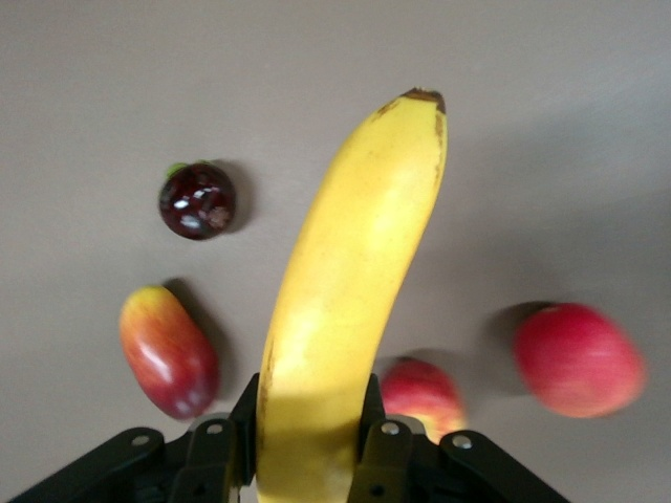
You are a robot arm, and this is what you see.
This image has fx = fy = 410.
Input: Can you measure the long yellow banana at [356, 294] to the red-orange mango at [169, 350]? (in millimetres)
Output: Around 258 millimetres.
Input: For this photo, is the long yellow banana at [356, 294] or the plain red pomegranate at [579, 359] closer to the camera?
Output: The long yellow banana, I think.
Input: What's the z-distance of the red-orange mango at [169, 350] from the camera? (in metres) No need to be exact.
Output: Close to 0.33 metres.
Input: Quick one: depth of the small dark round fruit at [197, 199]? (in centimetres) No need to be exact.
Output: Roughly 30 centimetres from the viewpoint.
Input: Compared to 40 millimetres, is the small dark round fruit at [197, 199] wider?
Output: Yep
